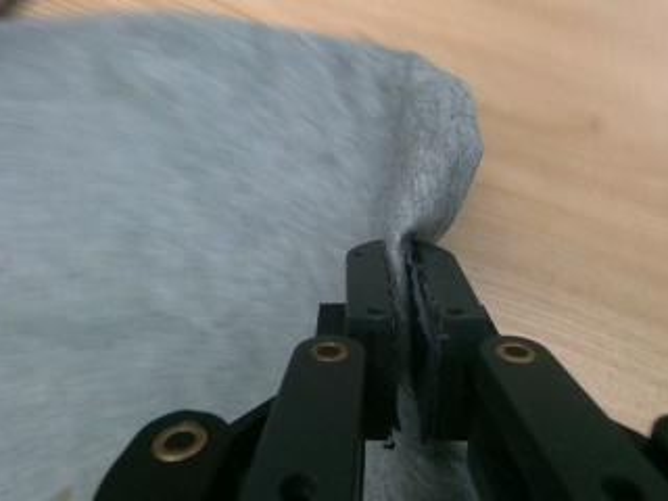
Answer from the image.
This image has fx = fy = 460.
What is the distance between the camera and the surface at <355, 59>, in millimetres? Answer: Looks like 169 millimetres.
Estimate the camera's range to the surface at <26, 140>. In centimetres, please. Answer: Roughly 16.5 centimetres.
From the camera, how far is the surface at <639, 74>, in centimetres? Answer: Close to 16.8 centimetres.
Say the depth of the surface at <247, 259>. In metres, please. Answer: Its depth is about 0.146 metres.
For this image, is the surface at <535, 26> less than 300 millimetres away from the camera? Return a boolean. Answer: True
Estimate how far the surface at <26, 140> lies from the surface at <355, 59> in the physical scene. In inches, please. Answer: Best guess: 4.8 inches.
